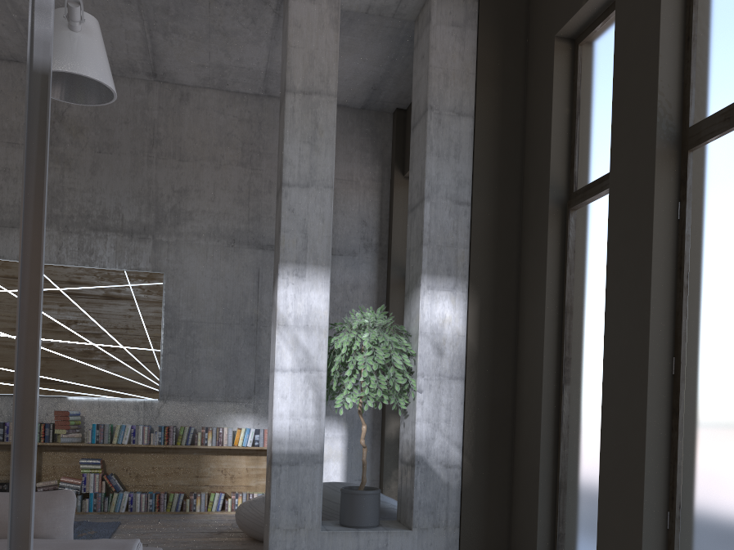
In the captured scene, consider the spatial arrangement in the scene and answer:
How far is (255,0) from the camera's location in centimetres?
731

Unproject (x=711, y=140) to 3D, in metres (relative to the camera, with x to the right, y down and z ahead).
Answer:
(1.93, -0.74, 4.14)

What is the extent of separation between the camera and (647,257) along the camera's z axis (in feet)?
14.0

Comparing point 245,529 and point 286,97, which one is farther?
point 245,529

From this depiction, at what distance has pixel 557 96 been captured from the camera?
581 centimetres

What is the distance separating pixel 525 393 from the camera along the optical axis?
5.69m

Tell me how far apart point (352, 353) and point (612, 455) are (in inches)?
88.6

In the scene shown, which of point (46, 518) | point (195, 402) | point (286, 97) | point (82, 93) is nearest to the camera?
point (46, 518)

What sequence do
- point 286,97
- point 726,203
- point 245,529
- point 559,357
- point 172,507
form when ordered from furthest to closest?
point 172,507 → point 245,529 → point 286,97 → point 559,357 → point 726,203

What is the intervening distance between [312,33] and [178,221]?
3.67m

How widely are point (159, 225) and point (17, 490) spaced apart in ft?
23.5

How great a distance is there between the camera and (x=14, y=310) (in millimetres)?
8270

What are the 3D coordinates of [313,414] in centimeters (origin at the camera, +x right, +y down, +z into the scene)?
(-42, 109, 552)

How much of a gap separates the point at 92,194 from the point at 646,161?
6557 millimetres

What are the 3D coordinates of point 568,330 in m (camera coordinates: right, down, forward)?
(1.54, 0.42, 5.46)

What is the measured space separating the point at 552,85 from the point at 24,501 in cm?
499

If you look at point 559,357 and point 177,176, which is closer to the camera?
point 559,357

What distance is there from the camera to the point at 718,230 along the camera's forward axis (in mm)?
3989

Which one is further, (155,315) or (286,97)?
(155,315)

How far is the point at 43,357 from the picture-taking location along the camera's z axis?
827cm

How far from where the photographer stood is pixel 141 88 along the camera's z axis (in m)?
9.10

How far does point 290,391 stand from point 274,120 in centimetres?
480

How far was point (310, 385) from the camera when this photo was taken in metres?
5.55
